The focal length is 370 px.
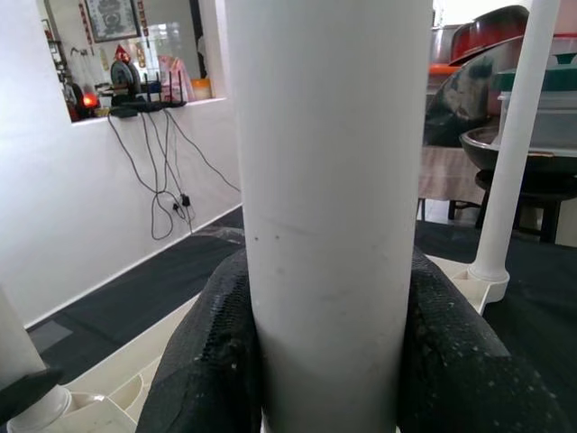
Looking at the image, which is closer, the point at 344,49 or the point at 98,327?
the point at 344,49

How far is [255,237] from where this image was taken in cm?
6.2

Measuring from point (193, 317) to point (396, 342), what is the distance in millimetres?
38

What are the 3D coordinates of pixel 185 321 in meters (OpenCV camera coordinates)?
(-0.020, 0.021, 0.069)

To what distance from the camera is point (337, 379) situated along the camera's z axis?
0.208 feet

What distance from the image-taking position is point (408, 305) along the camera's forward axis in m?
0.069

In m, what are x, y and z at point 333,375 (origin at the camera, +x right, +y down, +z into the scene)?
(0.007, 0.029, 0.063)

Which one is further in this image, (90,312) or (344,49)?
(90,312)

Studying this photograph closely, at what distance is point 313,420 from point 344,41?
2.74 inches

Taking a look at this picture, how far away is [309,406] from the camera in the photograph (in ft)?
0.219

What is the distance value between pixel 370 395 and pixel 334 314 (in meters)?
0.019

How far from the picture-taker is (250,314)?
0.225 ft

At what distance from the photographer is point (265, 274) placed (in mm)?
62

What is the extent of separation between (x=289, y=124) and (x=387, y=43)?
0.024 m

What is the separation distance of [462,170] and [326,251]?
4.120 ft

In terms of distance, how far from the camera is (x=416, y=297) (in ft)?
0.228

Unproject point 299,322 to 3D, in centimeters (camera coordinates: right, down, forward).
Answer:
(0.1, 1.9, 6.2)

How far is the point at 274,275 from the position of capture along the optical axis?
61mm

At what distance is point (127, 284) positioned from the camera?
67.7 cm

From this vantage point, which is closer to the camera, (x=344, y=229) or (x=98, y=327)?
(x=344, y=229)
